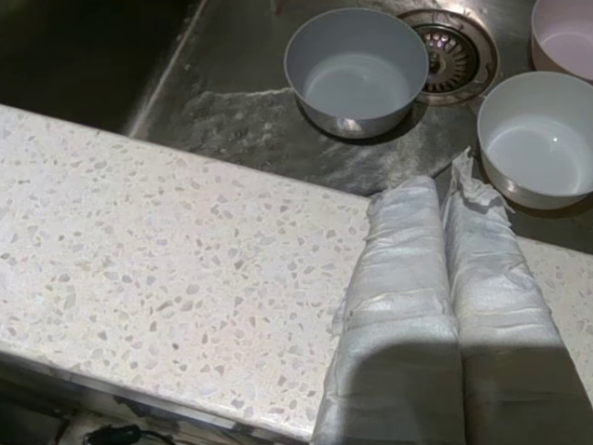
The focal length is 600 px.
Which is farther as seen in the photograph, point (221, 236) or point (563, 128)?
point (563, 128)

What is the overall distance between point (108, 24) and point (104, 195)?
11.24 inches

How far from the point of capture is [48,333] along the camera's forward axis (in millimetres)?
222

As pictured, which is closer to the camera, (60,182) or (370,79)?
(60,182)

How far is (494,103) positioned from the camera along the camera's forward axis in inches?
19.55

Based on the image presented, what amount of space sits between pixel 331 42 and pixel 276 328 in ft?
1.273

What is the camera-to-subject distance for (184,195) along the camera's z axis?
0.809 feet

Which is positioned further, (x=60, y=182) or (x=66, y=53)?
(x=66, y=53)

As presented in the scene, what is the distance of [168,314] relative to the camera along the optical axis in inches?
8.77

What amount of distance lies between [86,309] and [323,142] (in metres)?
0.329

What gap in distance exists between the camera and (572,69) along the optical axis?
51.1 centimetres

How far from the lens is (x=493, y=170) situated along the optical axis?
0.472m

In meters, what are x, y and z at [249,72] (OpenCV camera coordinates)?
(-0.041, -0.138, 0.565)

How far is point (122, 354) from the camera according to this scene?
0.710ft

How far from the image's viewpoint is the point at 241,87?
1.834ft

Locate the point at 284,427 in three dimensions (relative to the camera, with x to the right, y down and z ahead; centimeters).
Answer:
(-0.4, 6.8, 20.1)

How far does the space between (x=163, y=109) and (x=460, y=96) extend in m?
0.265

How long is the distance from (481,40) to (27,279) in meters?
0.468

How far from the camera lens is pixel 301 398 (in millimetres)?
205

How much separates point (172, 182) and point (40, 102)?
9.03 inches

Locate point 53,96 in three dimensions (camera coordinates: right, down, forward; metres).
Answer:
(-0.166, -0.087, 0.444)
